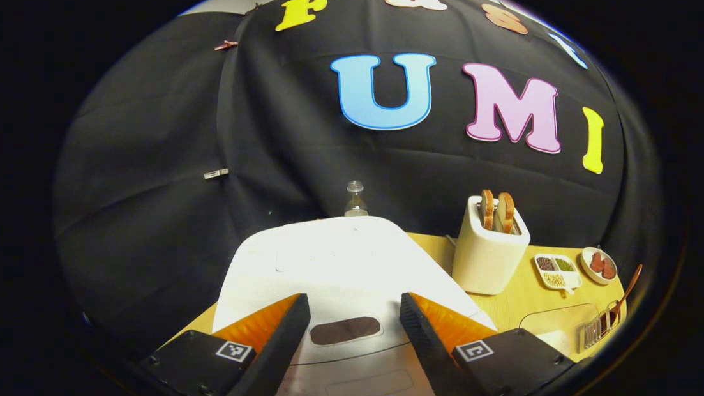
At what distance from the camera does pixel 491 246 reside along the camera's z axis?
0.928ft

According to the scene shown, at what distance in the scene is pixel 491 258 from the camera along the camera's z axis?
11.26 inches

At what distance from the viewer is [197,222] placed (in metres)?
0.63

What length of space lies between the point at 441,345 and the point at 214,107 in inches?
38.52

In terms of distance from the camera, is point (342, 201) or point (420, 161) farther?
point (342, 201)

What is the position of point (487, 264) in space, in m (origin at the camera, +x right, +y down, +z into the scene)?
(0.246, 0.129, 0.290)

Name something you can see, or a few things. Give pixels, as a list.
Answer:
- closed white rice cooker [337,267]
- dark oval button [345,331]

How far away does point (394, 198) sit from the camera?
0.64m

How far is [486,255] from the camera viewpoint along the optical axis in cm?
29.0

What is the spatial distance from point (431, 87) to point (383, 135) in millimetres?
229

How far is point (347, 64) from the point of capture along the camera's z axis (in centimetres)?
52.0

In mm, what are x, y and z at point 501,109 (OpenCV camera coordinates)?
(435, -308, 427)

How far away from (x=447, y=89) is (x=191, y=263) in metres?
1.13

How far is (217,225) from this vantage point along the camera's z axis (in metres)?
0.72

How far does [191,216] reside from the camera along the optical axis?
0.60 meters

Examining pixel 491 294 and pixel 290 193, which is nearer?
pixel 491 294

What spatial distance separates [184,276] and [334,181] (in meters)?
0.73
